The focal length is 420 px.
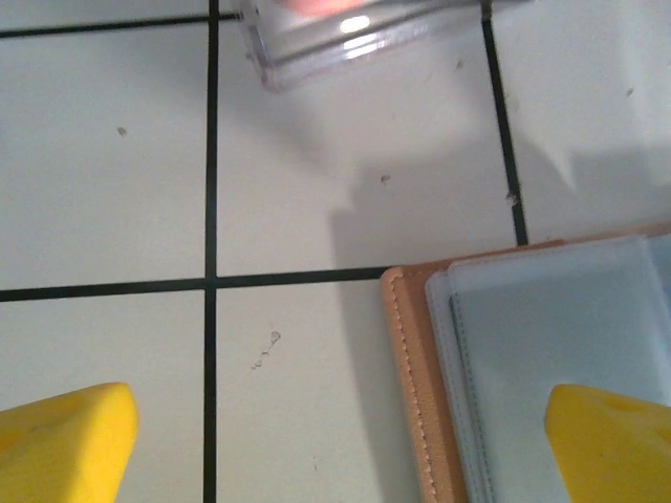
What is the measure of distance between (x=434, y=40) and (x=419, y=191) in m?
0.06

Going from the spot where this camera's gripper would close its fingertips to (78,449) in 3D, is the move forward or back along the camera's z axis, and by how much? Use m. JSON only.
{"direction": "back", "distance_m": 0.019}

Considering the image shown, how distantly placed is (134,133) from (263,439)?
0.365 ft

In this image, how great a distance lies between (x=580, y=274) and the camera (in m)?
0.12

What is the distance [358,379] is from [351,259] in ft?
0.12

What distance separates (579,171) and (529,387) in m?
0.07

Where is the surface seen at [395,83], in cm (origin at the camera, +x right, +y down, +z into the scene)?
(2.2, -6.0, 14.4)

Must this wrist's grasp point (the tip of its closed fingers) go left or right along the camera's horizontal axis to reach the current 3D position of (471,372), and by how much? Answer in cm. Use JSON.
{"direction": "right", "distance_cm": 3.7}

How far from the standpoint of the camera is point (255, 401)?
4.86 inches

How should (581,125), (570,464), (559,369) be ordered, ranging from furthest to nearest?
(581,125) > (559,369) > (570,464)

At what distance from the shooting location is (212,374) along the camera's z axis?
12.6 cm

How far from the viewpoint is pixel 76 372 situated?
12.8 cm

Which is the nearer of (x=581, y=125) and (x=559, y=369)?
(x=559, y=369)

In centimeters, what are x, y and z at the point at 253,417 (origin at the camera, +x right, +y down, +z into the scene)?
(-2.4, 4.9, 12.3)

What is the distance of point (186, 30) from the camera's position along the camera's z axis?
0.502ft

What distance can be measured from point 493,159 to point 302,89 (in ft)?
0.23

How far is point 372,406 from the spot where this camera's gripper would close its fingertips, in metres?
0.03

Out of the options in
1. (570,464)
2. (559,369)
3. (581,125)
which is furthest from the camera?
(581,125)

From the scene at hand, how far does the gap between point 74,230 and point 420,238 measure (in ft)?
0.38

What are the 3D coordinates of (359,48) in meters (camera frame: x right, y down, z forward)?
(0.009, -0.074, 0.148)

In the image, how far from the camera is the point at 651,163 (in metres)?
0.13

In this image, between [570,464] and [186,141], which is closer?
[570,464]

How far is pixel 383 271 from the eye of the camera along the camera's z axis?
13.0 centimetres

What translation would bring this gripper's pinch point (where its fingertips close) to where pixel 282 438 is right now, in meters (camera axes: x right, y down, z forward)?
(-0.016, 0.020, 0.027)

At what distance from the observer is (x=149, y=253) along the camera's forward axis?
135 millimetres

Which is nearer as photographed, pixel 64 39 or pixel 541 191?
pixel 541 191

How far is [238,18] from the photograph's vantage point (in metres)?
0.15
